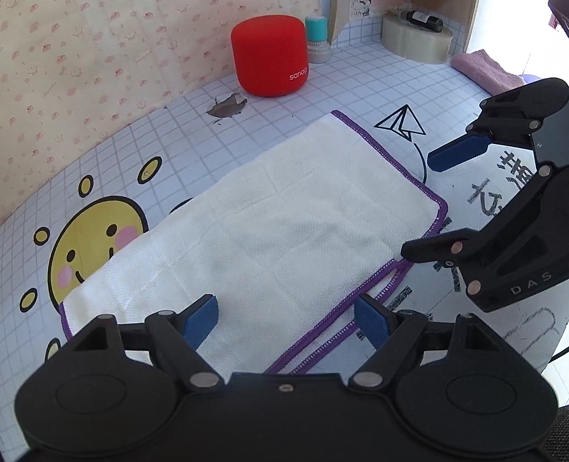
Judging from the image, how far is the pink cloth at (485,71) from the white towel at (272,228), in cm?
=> Approx. 37.2 cm.
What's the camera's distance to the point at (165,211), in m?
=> Approx. 0.206 m.
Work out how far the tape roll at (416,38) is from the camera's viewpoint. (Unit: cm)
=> Approx. 27.7 cm.
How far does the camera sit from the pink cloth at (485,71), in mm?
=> Approx. 262 mm.
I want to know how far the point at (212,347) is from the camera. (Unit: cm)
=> Approx. 14.5 cm.
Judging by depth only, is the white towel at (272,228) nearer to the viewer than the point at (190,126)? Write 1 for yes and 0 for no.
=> 1
